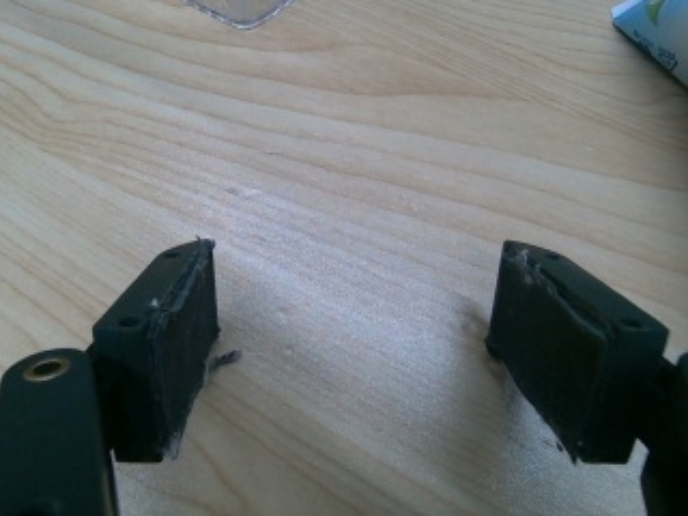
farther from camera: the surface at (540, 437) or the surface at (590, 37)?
Of the surface at (540, 437) and the surface at (590, 37), the more distant from the viewpoint is the surface at (590, 37).
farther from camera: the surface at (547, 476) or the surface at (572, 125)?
Of the surface at (547, 476) and the surface at (572, 125), the more distant from the viewpoint is the surface at (572, 125).
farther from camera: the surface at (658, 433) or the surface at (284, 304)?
Of the surface at (658, 433) and the surface at (284, 304), the more distant from the viewpoint is the surface at (284, 304).
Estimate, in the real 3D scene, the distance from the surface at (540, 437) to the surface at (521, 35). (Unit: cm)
A straight line from the surface at (540, 437) to the surface at (521, 35) would be 13.0 cm long.
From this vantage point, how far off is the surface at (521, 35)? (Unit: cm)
Judging by eye, the surface at (521, 35) is 16.1 cm from the camera.
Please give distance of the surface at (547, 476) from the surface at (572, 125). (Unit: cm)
The distance from the surface at (547, 476) to the surface at (572, 125) is 9.9 cm.
